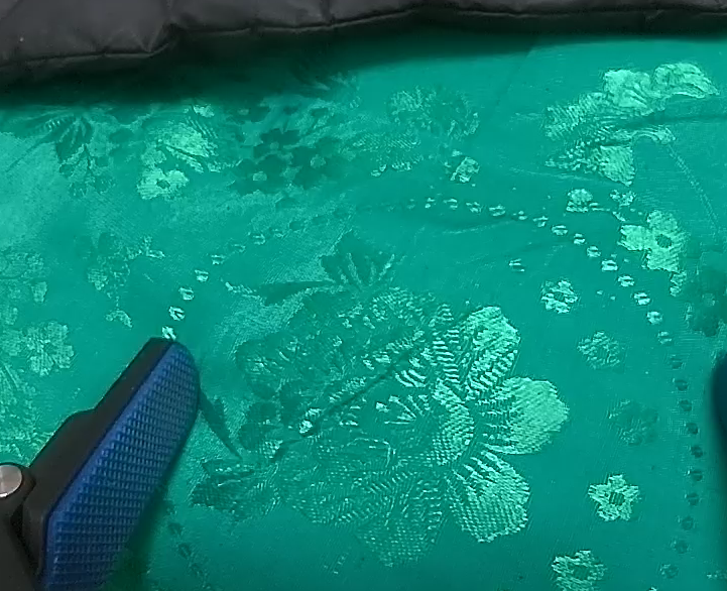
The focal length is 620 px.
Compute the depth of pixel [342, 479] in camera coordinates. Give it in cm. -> 10.6 cm
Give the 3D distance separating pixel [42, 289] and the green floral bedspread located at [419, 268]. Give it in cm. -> 8.3 cm
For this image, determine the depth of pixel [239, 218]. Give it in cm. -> 13.3 cm
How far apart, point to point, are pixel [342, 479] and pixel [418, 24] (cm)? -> 11.6 cm
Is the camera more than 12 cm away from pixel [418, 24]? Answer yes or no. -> yes
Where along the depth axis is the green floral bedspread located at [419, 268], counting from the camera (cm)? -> 12.4 cm
